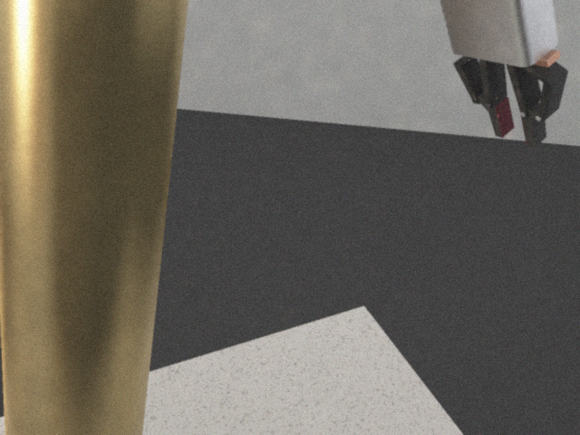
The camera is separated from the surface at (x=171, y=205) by 252.4 centimetres.
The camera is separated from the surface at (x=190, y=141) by 294.0 centimetres.
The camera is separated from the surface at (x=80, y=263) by 28.6 centimetres.
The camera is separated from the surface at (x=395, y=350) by 82.2 centimetres.
